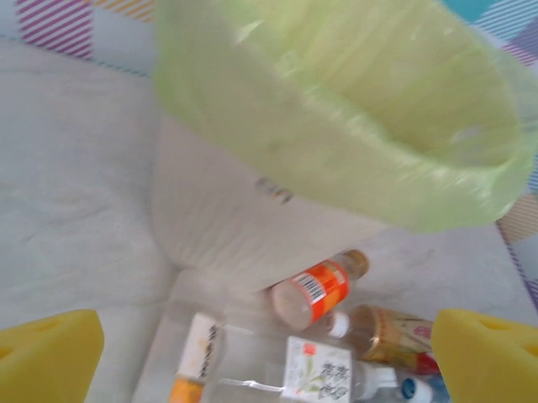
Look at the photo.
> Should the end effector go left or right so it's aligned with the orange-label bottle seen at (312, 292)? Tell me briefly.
Right, judging by the image.
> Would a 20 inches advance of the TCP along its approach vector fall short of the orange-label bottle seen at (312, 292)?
No.
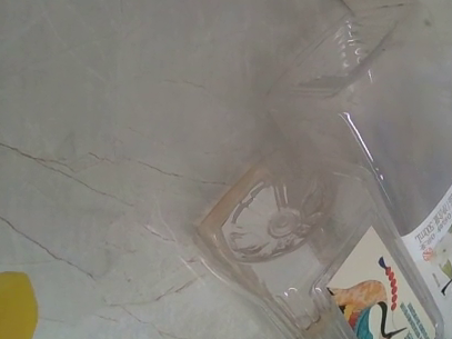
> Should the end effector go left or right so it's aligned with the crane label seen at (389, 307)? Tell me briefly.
Right, judging by the image.
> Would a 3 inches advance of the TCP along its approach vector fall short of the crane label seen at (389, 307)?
No.
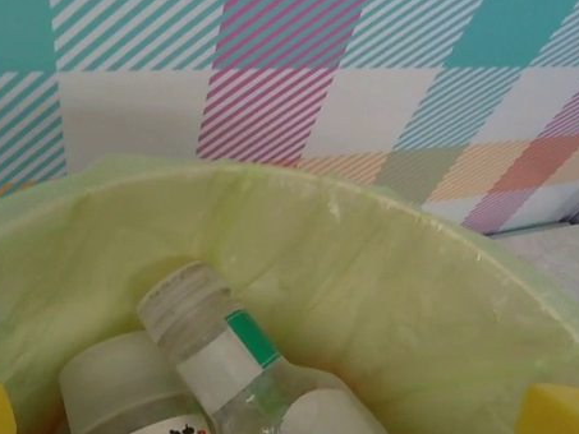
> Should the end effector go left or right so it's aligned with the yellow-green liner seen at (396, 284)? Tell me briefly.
Right, judging by the image.
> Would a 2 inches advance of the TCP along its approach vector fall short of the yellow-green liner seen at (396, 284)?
Yes.
